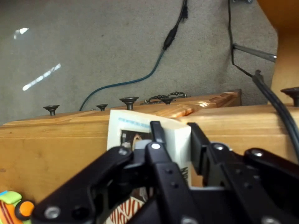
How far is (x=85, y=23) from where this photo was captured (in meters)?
1.196

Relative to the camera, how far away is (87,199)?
0.086m

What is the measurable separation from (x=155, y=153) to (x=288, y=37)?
1.476ft

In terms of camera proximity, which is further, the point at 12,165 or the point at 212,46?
the point at 212,46

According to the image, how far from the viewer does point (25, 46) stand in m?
1.457

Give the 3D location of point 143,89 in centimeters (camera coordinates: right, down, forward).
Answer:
(-3.0, -10.6, 108.8)

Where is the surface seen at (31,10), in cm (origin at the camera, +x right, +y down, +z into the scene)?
(-73.8, -63.9, 138.1)

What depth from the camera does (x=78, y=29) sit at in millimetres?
1228

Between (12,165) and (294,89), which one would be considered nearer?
(294,89)

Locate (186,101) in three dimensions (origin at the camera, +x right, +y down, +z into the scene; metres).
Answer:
(0.101, -0.030, 0.641)

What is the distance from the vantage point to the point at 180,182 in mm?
92

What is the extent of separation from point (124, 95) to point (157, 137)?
3.326ft

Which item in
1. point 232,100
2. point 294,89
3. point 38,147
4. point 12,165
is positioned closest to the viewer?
point 294,89

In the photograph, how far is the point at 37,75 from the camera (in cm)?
144.5

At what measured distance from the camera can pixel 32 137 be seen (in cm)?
31.6

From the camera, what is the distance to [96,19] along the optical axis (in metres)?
1.160

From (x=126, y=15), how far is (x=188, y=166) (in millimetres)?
1057

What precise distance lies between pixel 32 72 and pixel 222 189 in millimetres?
1615

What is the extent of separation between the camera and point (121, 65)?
1126mm

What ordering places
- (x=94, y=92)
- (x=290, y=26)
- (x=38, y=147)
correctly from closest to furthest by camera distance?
(x=38, y=147) → (x=290, y=26) → (x=94, y=92)

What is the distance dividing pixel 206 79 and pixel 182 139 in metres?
0.834

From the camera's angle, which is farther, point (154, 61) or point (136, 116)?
point (154, 61)

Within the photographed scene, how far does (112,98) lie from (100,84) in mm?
106
